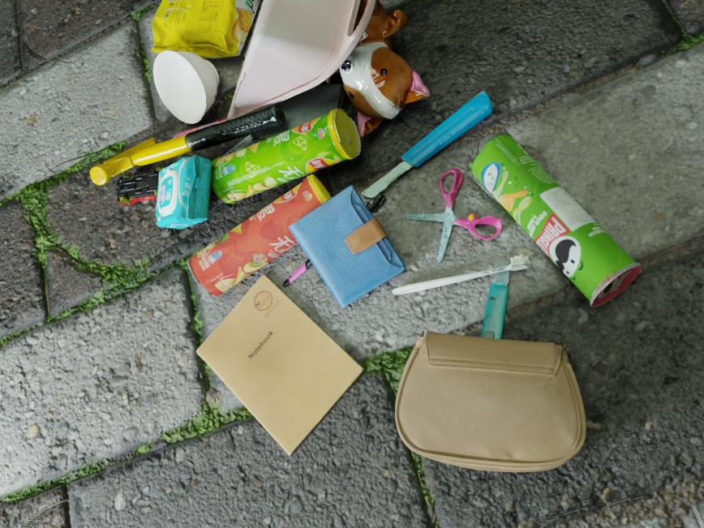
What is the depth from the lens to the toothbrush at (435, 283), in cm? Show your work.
Edges: (393, 289), (529, 260)
Real size parallel to the image plane ≈ 17.6 cm
Apparent size = √((529 − 393)² + (289 − 260)²) = 139 px
Focal length ≈ 740 px
Depth = focal length × real size ÷ apparent size = 740 × 17.6 ÷ 139 = 93.7 cm
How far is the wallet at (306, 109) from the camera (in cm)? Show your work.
Edges: (284, 117), (342, 91)
Real size parallel to the image plane ≈ 9.5 cm
Apparent size = √((342 − 284)² + (117 − 91)²) = 64 px
Depth = focal length × real size ÷ apparent size = 740 × 9.5 ÷ 64 = 109.8 cm
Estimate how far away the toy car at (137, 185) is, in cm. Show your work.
Edges: (116, 187), (157, 187)
Real size parallel to the image plane ≈ 6.5 cm
Apparent size = 157 − 116 = 41 px
Depth = focal length × real size ÷ apparent size = 740 × 6.5 ÷ 41 = 117.3 cm
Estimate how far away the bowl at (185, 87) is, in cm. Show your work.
Edges: (185, 51), (185, 123)
Real size parallel to the image plane ≈ 11.4 cm
Apparent size = 123 − 51 = 72 px
Depth = focal length × real size ÷ apparent size = 740 × 11.4 ÷ 72 = 117.2 cm
